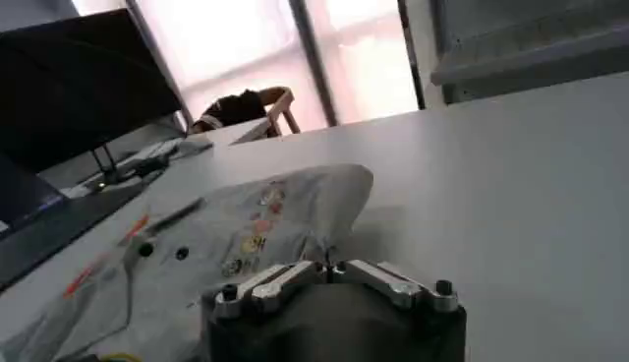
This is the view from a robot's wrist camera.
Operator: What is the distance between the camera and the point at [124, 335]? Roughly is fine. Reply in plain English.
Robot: Seen from the camera, the point at [124, 335] lies at a depth of 25 cm.
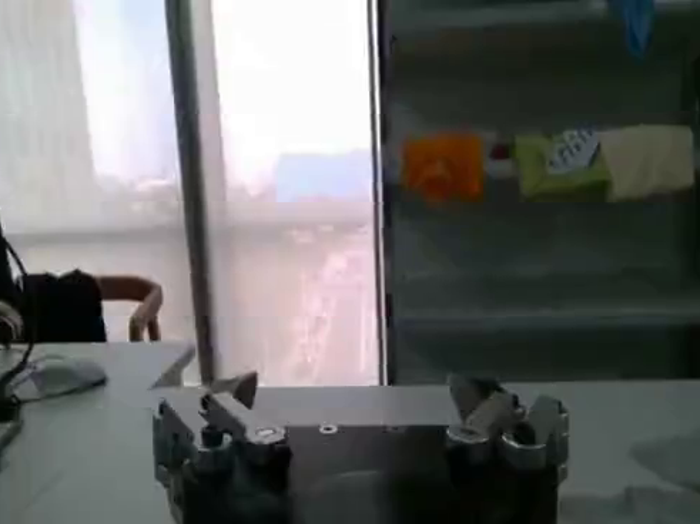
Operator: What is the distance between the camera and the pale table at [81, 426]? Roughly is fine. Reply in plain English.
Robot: Seen from the camera, the pale table at [81, 426] lies at a depth of 55 cm.
